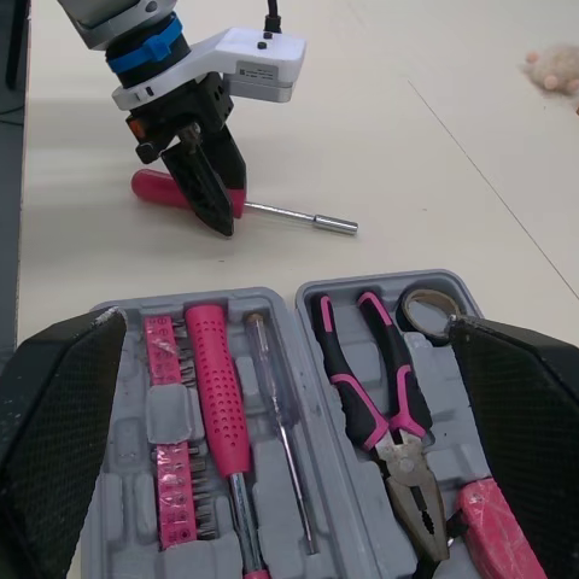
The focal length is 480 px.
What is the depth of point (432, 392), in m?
0.28
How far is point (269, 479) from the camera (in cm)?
23.4
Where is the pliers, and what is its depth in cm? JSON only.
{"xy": [393, 439], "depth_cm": 25.7}
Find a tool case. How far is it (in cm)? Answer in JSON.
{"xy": [364, 543], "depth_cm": 21.9}
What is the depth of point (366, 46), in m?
0.56
